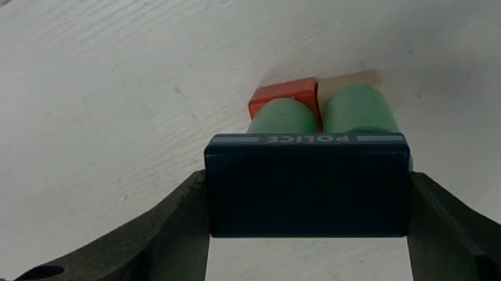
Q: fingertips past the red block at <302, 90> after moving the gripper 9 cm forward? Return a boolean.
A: true
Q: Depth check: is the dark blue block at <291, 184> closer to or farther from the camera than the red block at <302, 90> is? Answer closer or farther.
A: closer
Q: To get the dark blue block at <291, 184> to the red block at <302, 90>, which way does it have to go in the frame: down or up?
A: up
